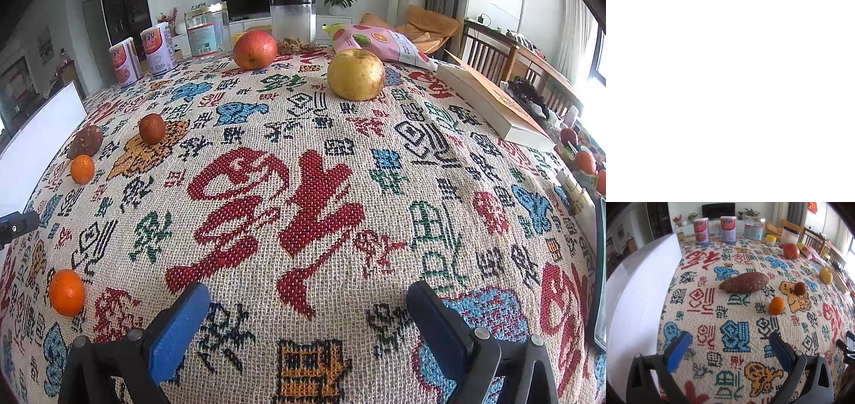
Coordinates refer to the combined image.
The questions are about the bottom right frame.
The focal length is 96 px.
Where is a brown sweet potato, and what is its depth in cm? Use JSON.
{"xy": [744, 283], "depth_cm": 16.0}
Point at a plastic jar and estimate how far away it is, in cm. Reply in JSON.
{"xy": [790, 235], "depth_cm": 28.3}
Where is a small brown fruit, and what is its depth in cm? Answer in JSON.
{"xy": [800, 288], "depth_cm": 17.0}
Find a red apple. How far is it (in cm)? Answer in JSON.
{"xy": [791, 251], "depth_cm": 25.2}
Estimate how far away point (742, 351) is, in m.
0.13
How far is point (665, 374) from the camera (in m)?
0.04
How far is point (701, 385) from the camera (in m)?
0.10
